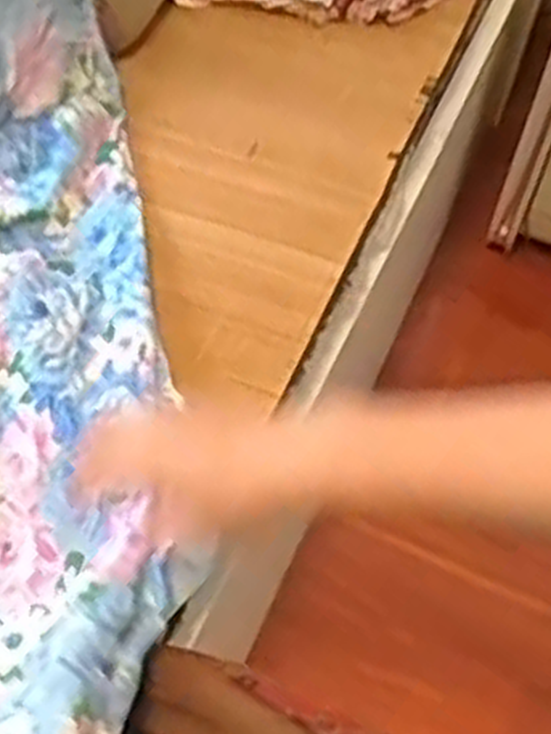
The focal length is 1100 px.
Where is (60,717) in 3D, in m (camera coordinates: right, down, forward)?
(-0.106, 0.172, 0.529)

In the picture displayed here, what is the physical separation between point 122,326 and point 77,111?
258 millimetres

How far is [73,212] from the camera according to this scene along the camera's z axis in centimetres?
92.5

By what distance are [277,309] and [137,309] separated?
4.57 inches

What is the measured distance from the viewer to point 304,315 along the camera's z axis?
88.1 cm

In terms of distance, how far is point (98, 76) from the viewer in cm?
100.0

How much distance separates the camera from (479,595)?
114.8 centimetres

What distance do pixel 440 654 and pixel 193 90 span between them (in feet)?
2.065

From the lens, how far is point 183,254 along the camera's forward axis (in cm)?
91.4

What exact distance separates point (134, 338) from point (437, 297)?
0.732 meters

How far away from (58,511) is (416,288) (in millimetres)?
844

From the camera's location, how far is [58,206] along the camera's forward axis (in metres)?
0.921

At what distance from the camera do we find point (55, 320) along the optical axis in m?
0.817

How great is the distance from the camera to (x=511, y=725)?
3.805 feet

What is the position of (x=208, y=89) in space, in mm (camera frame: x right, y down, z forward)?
(-63, -258, 1043)

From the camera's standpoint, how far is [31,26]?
3.227 feet

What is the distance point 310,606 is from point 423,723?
175 mm

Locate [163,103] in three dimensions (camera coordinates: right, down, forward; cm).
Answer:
(-10.5, -24.5, 104.2)
